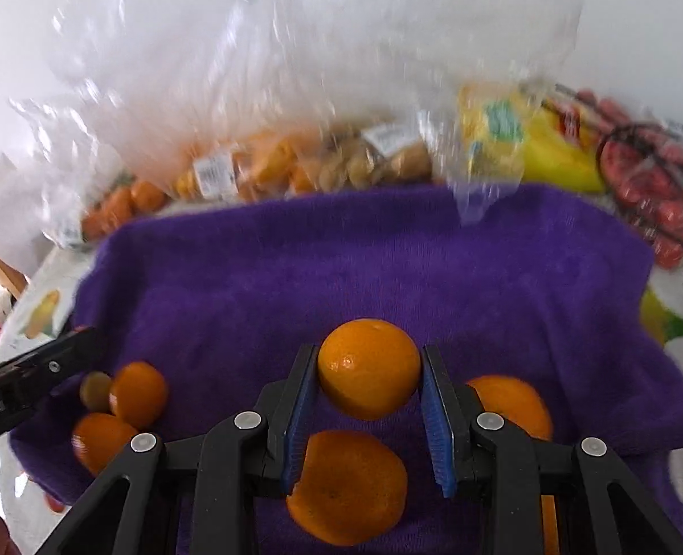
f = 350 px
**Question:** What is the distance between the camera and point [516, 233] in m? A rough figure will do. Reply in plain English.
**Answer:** About 0.18 meters.

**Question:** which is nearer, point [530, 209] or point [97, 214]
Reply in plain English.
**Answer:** Point [530, 209] is nearer.

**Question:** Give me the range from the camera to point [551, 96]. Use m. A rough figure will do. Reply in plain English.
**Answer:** Close to 0.25 meters.

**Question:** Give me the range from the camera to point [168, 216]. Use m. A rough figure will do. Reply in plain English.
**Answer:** Maybe 0.25 meters.

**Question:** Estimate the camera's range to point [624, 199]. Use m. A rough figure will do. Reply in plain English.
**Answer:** Depth: 0.16 meters.

